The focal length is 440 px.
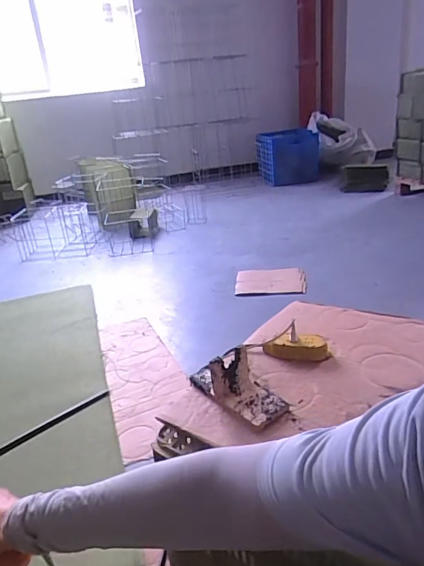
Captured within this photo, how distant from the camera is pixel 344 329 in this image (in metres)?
1.007

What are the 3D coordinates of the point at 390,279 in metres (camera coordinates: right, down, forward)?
(0.807, -0.017, 1.971)

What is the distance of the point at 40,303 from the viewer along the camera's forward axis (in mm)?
2014

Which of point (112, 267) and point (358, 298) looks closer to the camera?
point (358, 298)

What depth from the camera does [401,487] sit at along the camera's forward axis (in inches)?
10.84

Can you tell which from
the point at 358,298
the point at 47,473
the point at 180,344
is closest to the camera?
the point at 47,473

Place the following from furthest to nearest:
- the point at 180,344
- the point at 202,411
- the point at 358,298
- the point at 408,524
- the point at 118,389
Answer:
the point at 358,298
the point at 180,344
the point at 118,389
the point at 202,411
the point at 408,524

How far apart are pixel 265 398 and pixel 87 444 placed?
58.5 cm

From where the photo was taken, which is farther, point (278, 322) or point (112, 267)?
point (112, 267)

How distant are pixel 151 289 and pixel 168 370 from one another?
634 millimetres

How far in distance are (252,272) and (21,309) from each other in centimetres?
109.7

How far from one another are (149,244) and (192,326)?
40.55 inches

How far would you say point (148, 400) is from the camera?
1.348m

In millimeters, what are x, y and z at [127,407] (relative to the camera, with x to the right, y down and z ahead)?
(-256, 378, 1323)

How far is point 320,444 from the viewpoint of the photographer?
0.330 meters

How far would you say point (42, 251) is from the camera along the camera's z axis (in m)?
2.681

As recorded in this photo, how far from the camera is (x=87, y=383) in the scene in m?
1.423

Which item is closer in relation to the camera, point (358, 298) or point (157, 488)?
point (157, 488)

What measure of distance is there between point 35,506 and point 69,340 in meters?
1.313

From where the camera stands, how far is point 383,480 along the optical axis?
281mm

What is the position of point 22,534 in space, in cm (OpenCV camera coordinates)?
(-18.6, 24.7, 42.8)

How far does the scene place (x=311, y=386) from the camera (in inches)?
32.51

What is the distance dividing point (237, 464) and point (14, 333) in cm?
159.0
